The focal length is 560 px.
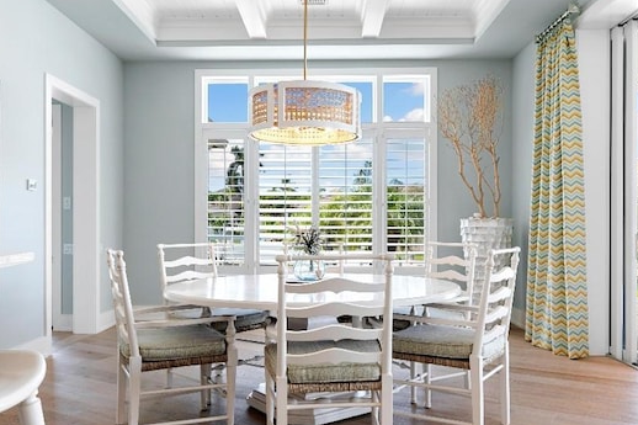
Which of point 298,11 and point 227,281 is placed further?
point 298,11

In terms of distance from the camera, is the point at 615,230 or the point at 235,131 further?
the point at 235,131

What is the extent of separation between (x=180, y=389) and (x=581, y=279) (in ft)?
9.99

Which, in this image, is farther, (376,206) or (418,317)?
(376,206)

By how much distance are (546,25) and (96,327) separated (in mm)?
4708

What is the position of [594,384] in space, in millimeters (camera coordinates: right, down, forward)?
(1683, 1055, 3379)

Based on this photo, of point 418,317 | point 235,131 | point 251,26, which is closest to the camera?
point 418,317

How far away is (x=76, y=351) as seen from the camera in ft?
13.8

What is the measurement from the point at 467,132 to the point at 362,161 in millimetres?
1101

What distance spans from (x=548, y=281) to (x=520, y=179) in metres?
1.44

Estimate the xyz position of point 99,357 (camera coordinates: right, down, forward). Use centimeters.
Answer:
(-161, 107, 403)

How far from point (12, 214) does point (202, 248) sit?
2276mm

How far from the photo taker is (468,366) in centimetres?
240

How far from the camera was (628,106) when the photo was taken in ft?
13.3

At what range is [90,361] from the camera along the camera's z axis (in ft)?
12.9

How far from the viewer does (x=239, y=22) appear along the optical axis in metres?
5.23

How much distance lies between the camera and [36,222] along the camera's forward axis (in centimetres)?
402

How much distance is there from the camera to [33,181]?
3.99m

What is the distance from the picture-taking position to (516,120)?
563cm

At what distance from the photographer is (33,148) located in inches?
158

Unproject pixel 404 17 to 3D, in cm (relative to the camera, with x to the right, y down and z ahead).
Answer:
(80, -181, 526)

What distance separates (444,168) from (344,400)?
11.3 ft

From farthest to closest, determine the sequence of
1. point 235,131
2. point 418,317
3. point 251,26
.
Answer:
point 235,131, point 251,26, point 418,317
